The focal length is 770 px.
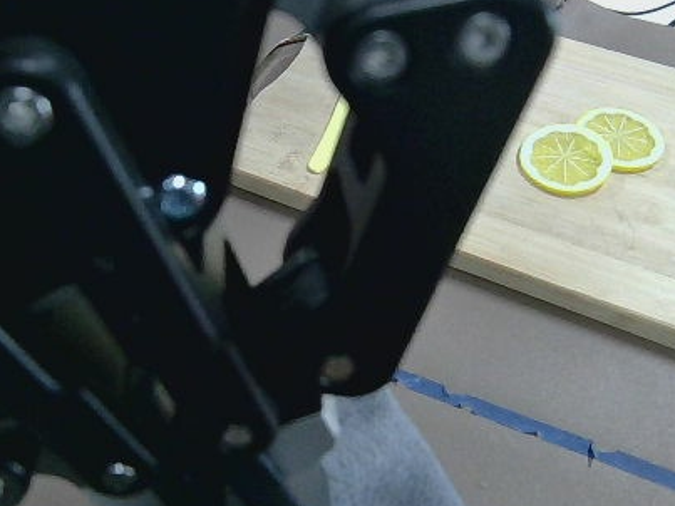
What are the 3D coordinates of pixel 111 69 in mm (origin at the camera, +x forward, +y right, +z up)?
(79, -23, 19)

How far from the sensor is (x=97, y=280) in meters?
0.093

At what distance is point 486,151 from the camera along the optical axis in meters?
0.094

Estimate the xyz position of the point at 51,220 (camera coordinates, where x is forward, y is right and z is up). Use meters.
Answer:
(0.086, -0.032, 0.004)

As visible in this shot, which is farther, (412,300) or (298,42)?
(298,42)

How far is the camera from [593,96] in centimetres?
55.7

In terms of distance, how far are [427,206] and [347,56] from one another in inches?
0.94

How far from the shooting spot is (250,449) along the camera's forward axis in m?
0.123

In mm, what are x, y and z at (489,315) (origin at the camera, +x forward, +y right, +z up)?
(449, 87, -36)

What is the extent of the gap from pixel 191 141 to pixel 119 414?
0.045 metres

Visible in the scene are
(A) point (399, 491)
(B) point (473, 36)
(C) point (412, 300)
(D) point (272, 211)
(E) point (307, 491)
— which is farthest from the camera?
(D) point (272, 211)

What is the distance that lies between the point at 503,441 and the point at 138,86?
1.162 feet

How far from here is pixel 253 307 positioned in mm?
116

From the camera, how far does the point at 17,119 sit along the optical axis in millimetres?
77

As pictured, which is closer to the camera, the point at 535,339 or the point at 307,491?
the point at 307,491

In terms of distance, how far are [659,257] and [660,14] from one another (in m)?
0.446

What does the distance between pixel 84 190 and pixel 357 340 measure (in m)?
0.047

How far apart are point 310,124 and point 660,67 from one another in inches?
10.49

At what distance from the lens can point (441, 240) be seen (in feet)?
0.337

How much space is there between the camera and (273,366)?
4.60 inches

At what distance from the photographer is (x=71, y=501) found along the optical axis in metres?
0.365

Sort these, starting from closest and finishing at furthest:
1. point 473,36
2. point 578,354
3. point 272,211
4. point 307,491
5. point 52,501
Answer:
1. point 473,36
2. point 307,491
3. point 52,501
4. point 578,354
5. point 272,211

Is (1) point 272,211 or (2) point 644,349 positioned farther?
(1) point 272,211
